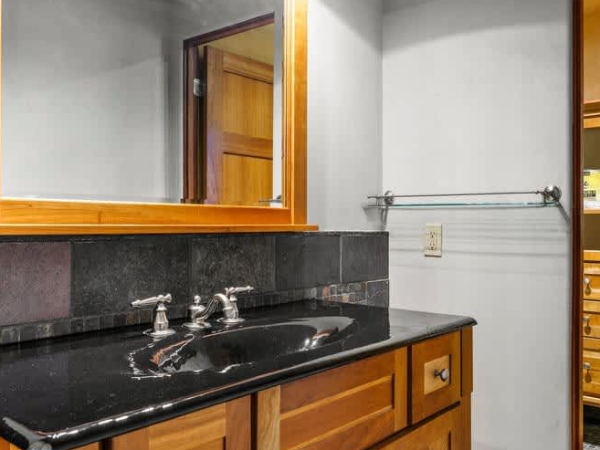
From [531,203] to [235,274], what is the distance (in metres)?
0.90

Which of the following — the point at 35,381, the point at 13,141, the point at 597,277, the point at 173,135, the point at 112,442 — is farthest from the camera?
the point at 597,277

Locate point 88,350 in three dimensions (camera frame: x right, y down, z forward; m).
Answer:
(-0.40, 0.24, 1.12)

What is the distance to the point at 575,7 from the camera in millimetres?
1663

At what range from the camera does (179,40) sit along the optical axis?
1.47 m

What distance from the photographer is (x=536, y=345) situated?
1699mm

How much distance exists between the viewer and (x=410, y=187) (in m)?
1.99

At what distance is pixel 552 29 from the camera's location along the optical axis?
5.47 ft

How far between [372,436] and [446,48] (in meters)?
1.30

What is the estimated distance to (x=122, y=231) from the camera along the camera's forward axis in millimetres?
1285

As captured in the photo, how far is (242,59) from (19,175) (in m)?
0.70

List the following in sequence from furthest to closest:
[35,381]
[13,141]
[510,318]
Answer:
[510,318] > [13,141] > [35,381]

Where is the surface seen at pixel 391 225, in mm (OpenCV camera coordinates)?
(327, 4, 2043)

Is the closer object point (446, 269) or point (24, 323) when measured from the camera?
point (24, 323)

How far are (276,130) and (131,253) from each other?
57 cm

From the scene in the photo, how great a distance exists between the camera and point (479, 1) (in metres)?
1.82

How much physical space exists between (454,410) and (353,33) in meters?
1.25

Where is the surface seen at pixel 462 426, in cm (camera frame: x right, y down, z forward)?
(40, 50, 141)

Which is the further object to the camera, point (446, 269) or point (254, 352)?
point (446, 269)

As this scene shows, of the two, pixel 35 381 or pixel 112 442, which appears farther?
pixel 35 381

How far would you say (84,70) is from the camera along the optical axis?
1.30 m

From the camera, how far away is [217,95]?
61.4 inches

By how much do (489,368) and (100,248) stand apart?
1.22 metres
